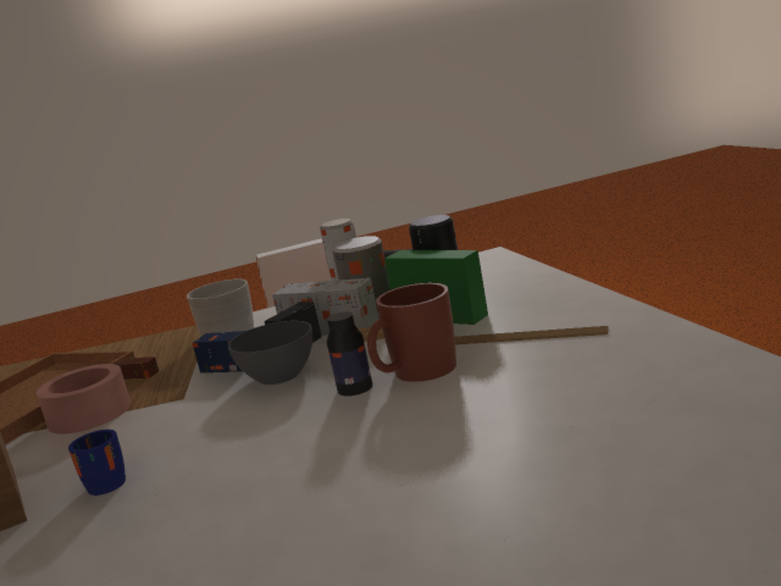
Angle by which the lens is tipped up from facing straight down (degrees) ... 74
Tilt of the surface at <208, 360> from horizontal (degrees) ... 90
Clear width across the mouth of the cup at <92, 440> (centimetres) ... 3.9
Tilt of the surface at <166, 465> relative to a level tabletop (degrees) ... 0
